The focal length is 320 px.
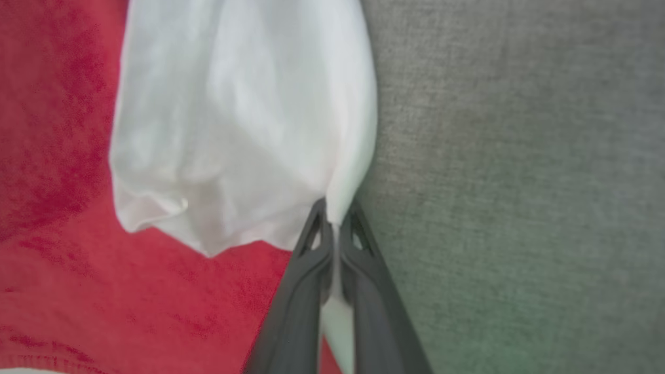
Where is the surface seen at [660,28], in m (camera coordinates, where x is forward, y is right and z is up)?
(0.066, 0.072, 0.035)

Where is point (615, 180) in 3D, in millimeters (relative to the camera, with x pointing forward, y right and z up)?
(73, 66, 2)

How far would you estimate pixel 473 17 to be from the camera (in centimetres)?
7.4

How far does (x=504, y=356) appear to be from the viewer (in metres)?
0.09

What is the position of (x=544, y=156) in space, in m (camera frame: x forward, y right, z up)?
(0.074, 0.050, 0.007)

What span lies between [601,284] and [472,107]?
55mm

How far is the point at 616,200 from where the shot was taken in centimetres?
7.3

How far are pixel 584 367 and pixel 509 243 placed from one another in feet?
0.13

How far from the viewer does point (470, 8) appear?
74 mm

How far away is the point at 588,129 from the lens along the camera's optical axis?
0.235 ft

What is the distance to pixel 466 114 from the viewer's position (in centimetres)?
7.7

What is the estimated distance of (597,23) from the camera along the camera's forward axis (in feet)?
0.22

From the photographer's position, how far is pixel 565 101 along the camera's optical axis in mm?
72

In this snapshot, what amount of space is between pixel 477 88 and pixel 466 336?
2.56 inches

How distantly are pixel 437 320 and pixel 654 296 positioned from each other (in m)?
0.05

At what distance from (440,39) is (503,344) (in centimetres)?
8.1

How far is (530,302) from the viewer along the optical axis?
0.08 meters
